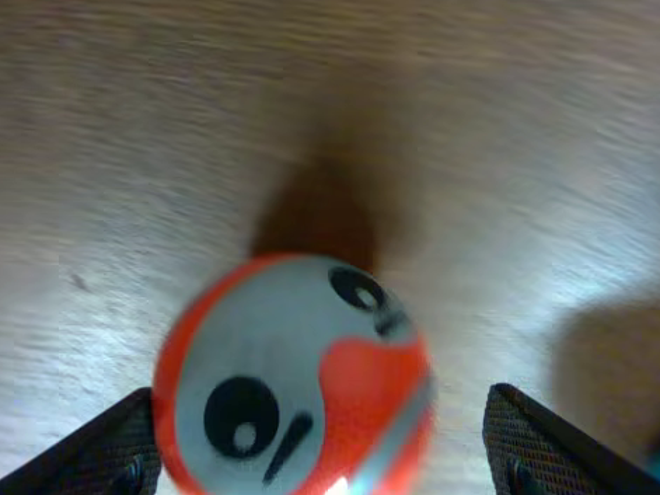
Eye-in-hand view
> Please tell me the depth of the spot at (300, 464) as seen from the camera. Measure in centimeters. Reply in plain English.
7.3 centimetres, roughly.
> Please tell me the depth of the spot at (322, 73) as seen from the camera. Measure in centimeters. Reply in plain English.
9.9 centimetres, roughly.
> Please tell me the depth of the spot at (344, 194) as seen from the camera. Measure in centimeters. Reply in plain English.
11.1 centimetres, roughly.
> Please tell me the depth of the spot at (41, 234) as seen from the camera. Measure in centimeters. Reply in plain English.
12.4 centimetres, roughly.
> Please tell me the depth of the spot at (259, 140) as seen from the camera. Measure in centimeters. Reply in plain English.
10.7 centimetres, roughly.
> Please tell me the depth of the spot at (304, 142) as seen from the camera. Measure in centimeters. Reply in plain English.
10.6 centimetres, roughly.
